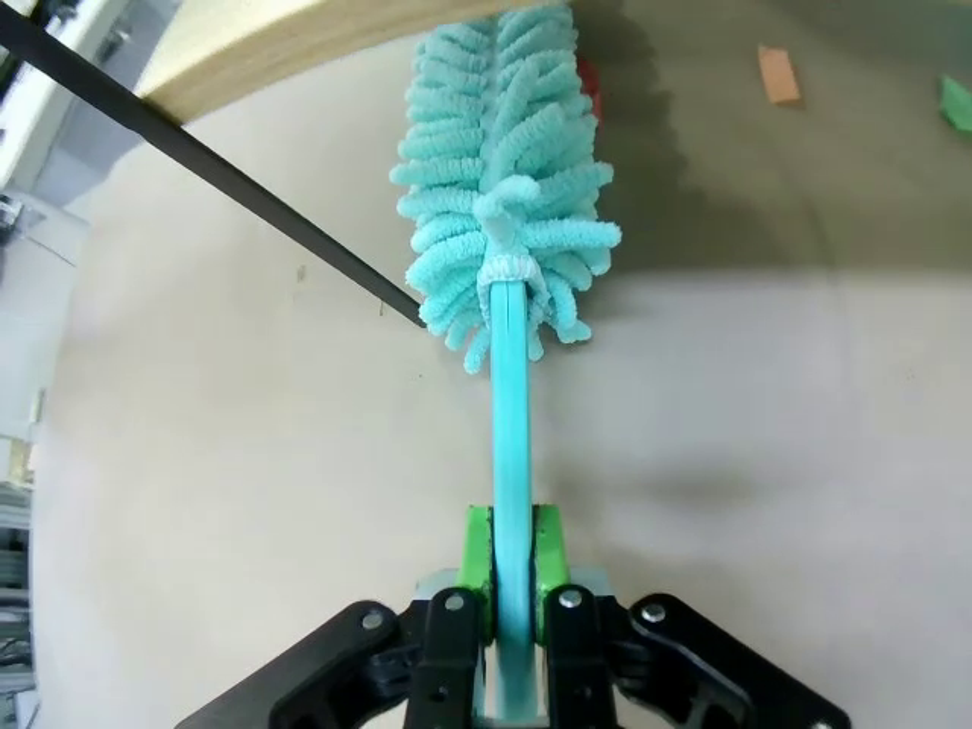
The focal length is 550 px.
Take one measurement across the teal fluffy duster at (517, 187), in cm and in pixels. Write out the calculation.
True span ~ 6.3 cm
Endpoints: (398, 207), (611, 172)
Span in pixels = sqrt((611 - 398)**2 + (207 - 172)**2) = 216 px
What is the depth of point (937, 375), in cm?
16.0
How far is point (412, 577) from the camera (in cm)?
22.2
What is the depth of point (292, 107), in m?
0.33
